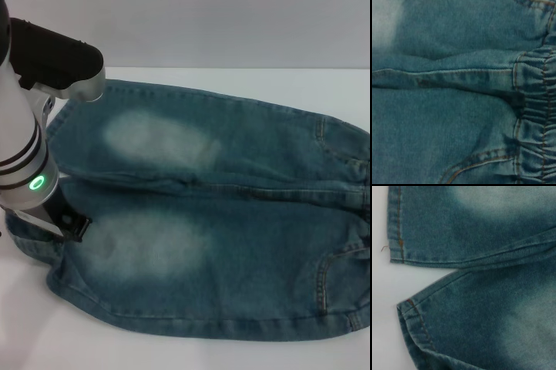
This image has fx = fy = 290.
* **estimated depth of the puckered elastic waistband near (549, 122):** 20.6 centimetres.
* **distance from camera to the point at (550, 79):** 20.6 centimetres.
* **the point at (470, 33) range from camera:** 29.4 centimetres.
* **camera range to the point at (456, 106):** 26.0 centimetres.
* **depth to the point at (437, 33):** 32.3 centimetres.
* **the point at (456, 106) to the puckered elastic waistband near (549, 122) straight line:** 8.8 centimetres.
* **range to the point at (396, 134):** 31.0 centimetres.
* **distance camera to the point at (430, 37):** 32.8 centimetres.
